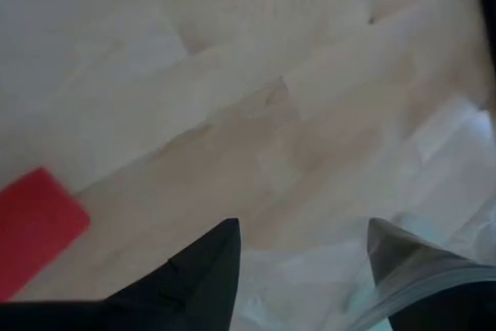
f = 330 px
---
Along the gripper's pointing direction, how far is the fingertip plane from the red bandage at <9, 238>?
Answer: approx. 5.6cm
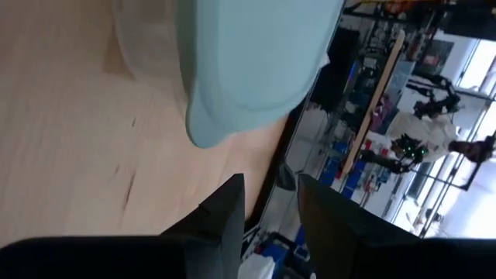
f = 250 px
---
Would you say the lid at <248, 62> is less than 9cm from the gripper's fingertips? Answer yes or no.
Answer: yes
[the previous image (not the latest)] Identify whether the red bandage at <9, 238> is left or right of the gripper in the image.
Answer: left
